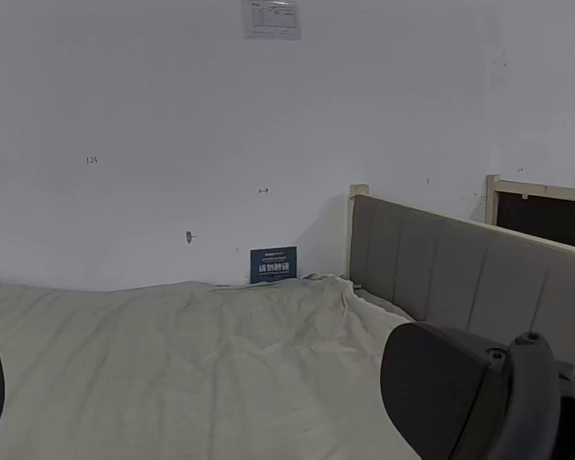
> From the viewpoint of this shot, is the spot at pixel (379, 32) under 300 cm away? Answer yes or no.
Yes.
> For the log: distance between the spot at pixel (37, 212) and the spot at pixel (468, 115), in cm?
188.1 cm.
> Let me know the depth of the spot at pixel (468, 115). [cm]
145.0 cm.
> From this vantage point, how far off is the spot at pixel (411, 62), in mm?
1305 mm.
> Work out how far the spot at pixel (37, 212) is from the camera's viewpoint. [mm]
988 mm.
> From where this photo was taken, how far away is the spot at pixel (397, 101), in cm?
131.5 cm.
